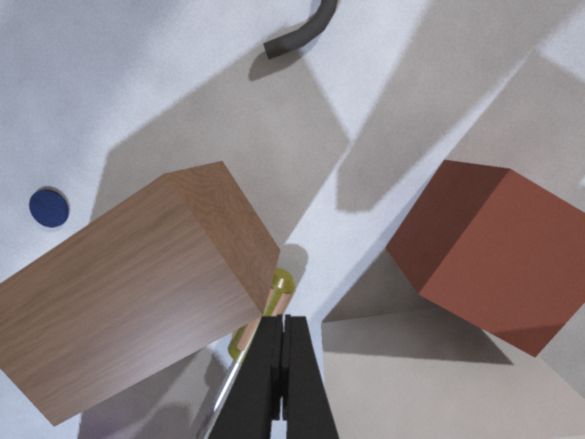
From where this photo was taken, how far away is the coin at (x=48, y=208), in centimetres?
It's 14.9 centimetres away.
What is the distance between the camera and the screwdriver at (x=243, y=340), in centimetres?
I'd estimate 14.3 centimetres.
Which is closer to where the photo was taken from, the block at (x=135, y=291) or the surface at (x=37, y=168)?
the block at (x=135, y=291)
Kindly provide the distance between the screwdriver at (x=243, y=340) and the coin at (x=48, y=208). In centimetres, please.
About 11.1 centimetres, straight-line.
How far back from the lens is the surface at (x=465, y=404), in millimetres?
It's about 99 millimetres away.
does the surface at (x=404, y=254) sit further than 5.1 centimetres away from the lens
Yes.
